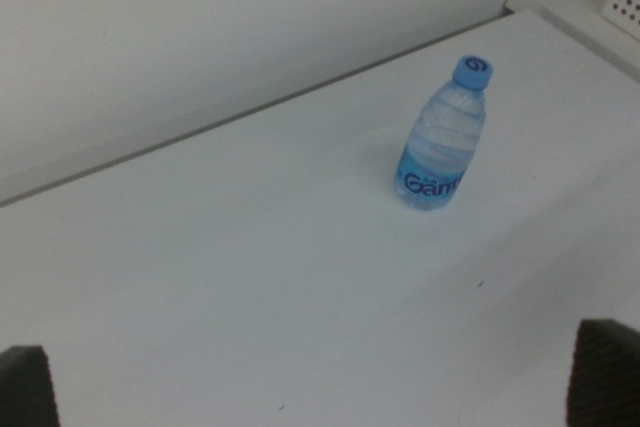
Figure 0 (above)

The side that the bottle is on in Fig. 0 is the right.
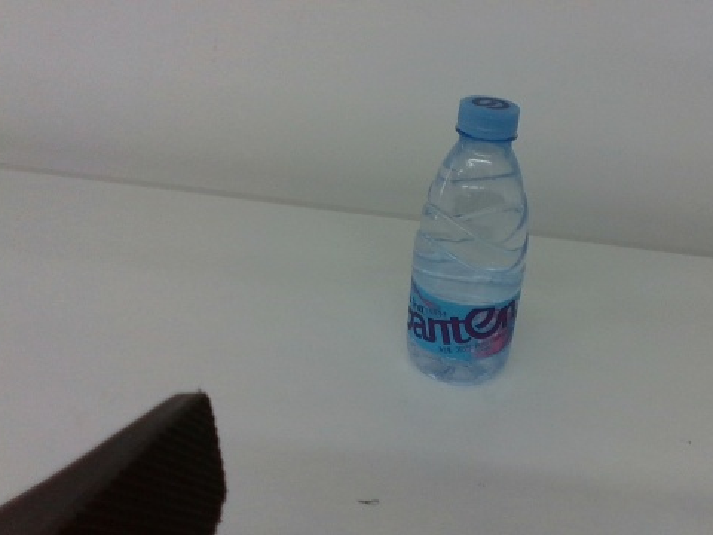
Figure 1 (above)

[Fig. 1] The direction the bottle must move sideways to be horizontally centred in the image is left.
